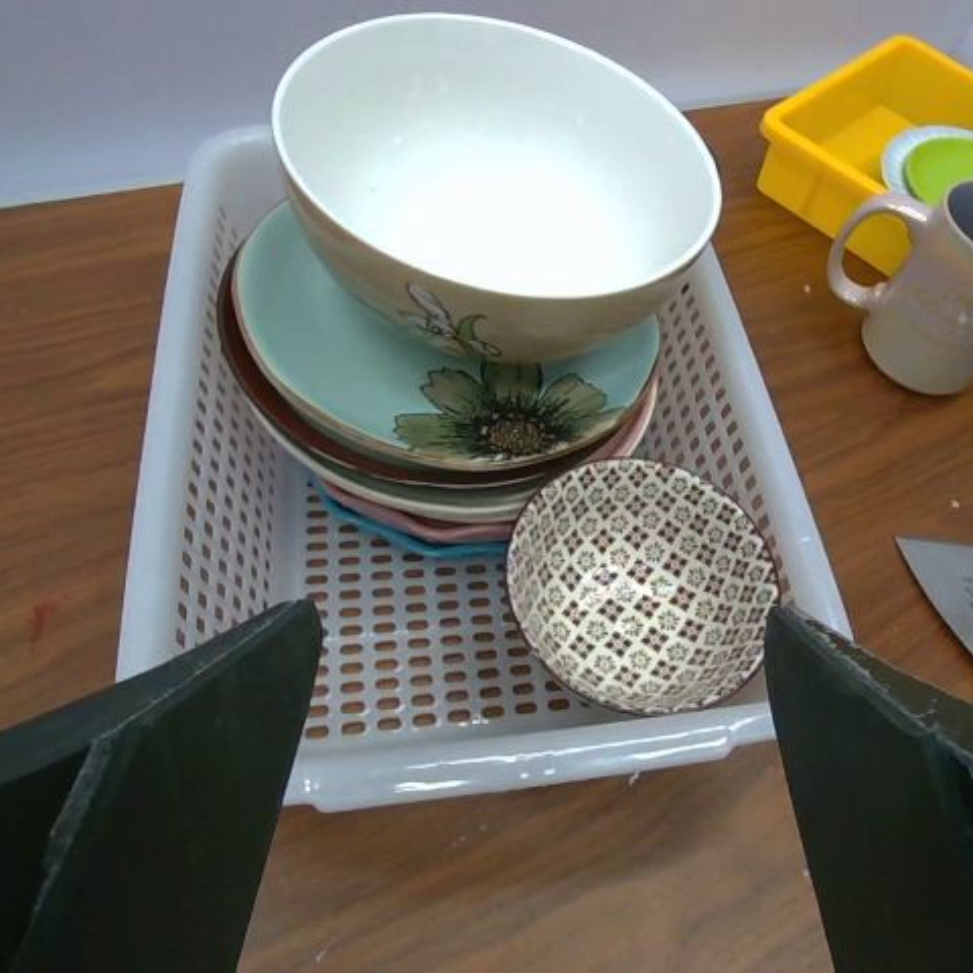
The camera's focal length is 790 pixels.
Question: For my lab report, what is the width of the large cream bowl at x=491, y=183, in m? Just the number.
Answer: 0.18

